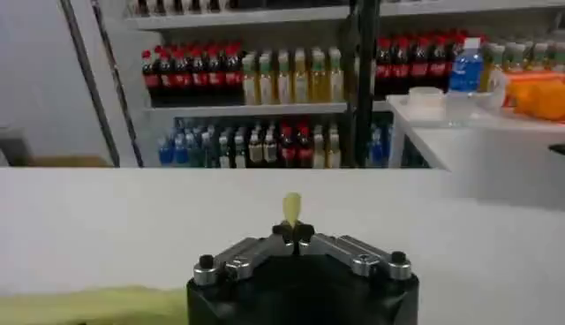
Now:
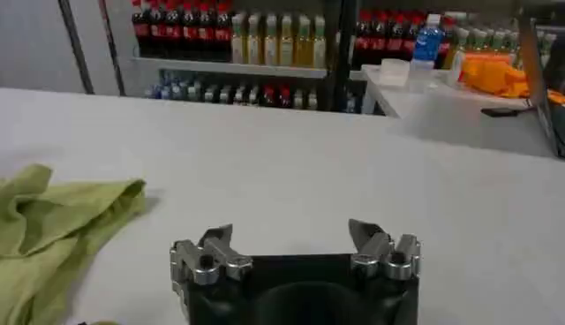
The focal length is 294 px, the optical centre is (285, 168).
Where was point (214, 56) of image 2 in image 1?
[227, 100]
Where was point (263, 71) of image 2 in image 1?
[278, 110]
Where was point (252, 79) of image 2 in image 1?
[267, 118]
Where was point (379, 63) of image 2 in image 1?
[405, 92]
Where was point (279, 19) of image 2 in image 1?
[291, 56]
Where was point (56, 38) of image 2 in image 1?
[76, 93]
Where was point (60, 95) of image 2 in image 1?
[55, 171]
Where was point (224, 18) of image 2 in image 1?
[234, 61]
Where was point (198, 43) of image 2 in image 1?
[209, 89]
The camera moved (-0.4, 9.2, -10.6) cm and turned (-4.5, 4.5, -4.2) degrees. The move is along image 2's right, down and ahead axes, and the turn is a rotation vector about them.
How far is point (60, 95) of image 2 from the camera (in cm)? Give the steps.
In image 1: (55, 171)
Lens distortion: small
Corrected for the turn = (55, 171) rotated by (4.5, -4.5, 4.2) degrees = (15, 128)
Parallax in x = 15 - 60 = -45 px
Pixels from centre = 15 - 285 = -270 px
Depth = (focal length * move right - pixels from centre * move ahead) / parallax = (294 * (-0.4) - (-270) * (-10.6)) / (-45) = (-117.6 - 2862) / (-45) = -2979.6 / (-45) = 66.2 cm
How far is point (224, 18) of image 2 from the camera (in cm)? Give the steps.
In image 1: (234, 61)
Lens distortion: small
Corrected for the turn = (234, 61) rotated by (4.5, -4.5, 4.2) degrees = (217, 27)
Parallax in y = 27 - 18 = 9 px, too small to triangulate
Depth by eye ~ 125.2 cm
